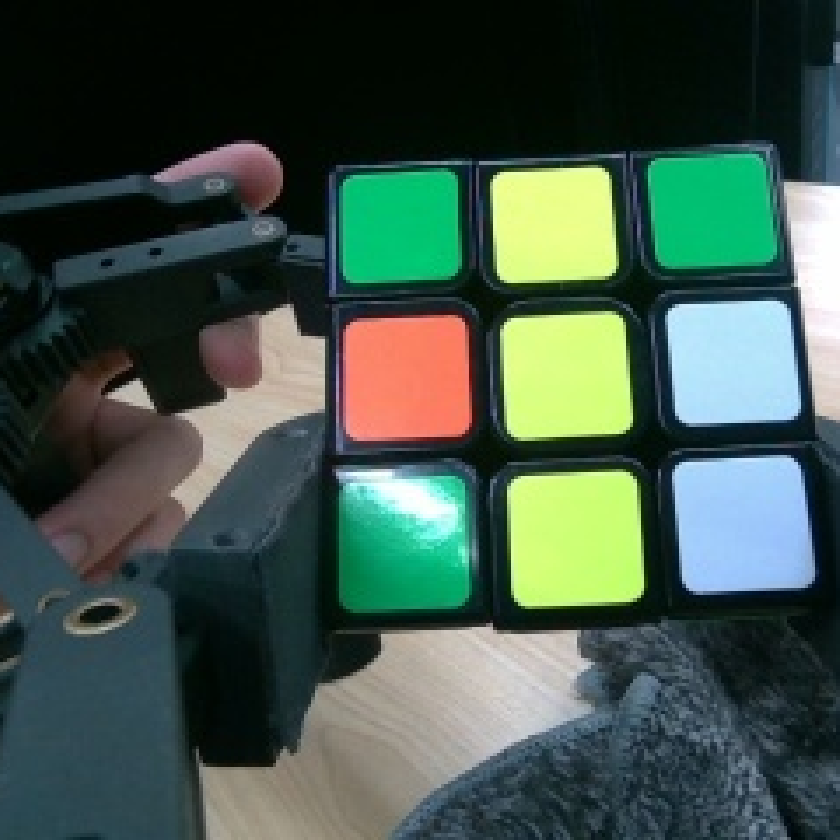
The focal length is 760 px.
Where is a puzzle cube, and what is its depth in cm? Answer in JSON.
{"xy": [572, 372], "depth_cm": 9.4}
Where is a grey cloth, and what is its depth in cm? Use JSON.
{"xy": [705, 743], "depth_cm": 15.6}
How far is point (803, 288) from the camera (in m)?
0.404
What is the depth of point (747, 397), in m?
0.092
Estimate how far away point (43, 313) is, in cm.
15.8
